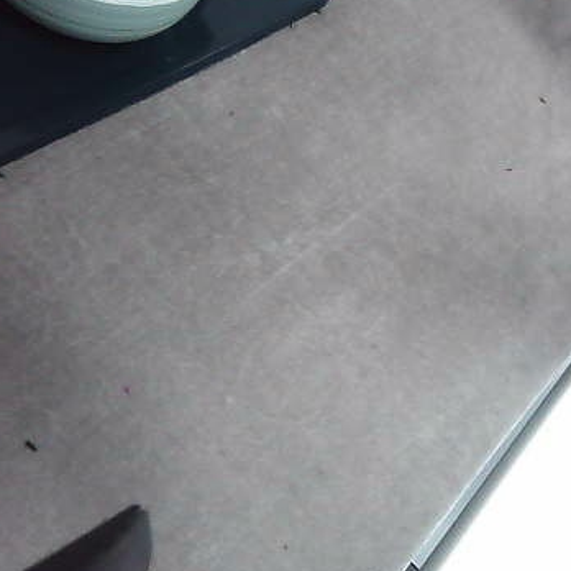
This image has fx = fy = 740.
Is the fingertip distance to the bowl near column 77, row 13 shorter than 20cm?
no
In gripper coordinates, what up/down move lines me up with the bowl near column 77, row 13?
up 9.1cm
